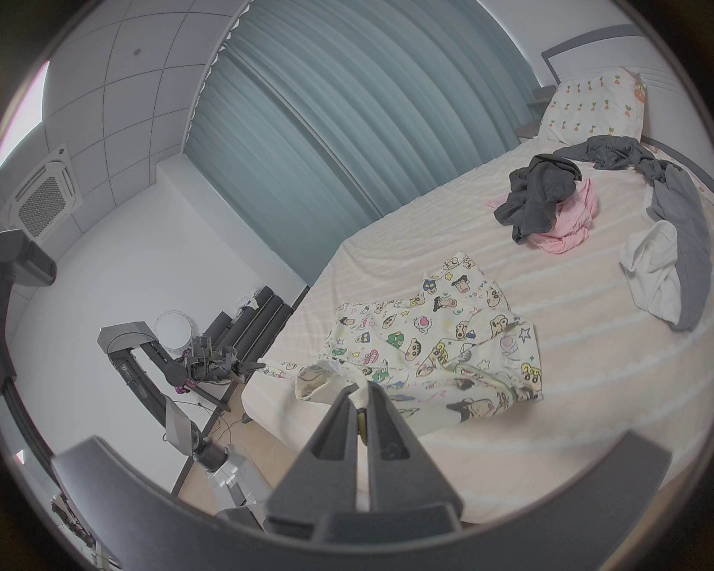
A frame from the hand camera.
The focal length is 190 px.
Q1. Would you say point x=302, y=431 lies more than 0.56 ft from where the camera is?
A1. yep

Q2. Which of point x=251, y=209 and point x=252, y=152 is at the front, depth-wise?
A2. point x=252, y=152

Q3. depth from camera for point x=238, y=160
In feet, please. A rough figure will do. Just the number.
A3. 6

